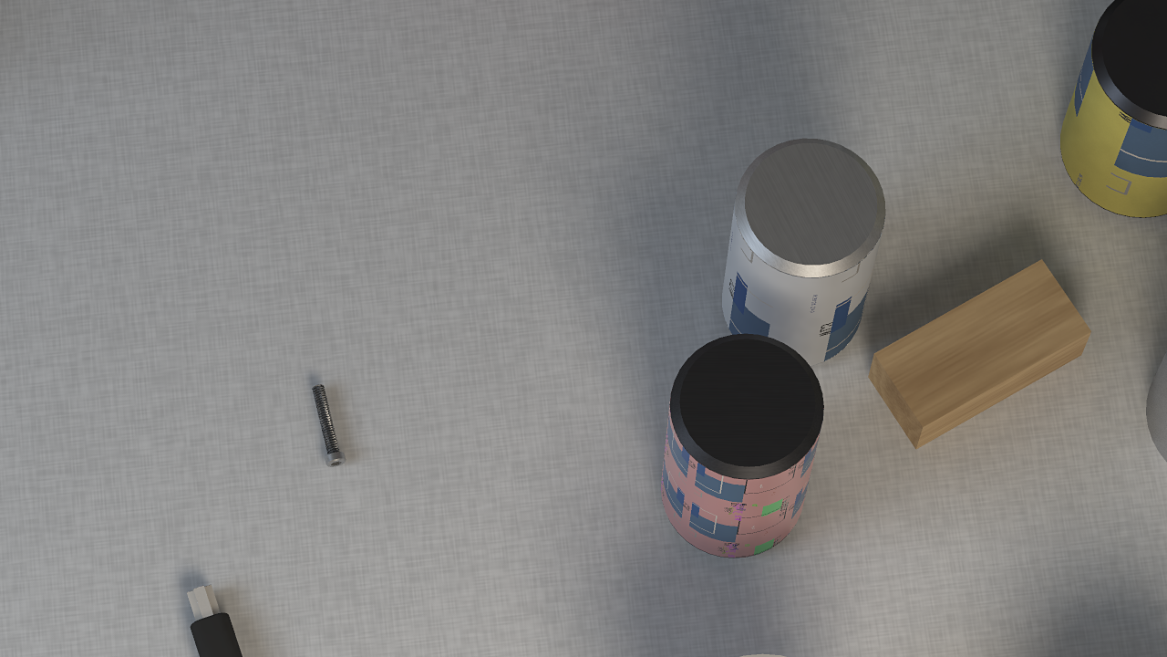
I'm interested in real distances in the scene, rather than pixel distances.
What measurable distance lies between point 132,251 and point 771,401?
33.6cm

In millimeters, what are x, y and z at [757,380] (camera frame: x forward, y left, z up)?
(1511, -74, -22)

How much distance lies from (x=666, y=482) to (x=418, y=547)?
119 millimetres

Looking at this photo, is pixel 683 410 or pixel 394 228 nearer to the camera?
pixel 683 410

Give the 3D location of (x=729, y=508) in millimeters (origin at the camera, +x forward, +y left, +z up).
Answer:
(1539, -64, -79)

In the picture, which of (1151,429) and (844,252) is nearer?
(844,252)

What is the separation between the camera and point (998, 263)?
1664 mm

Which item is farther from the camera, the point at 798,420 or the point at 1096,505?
the point at 1096,505

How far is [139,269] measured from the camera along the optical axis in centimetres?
165.7

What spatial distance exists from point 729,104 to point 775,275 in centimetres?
17.3

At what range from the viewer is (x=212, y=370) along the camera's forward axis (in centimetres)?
163.9

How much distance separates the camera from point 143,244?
5.451 ft

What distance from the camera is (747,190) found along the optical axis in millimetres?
1543

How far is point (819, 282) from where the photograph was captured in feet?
5.048

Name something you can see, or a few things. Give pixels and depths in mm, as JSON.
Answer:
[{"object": "plug", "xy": [211, 625], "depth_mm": 1581}, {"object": "bolt", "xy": [327, 428], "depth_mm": 1622}]

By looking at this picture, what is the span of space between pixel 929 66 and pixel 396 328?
0.288m

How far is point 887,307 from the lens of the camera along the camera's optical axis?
5.430 feet

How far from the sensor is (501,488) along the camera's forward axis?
1.621 m
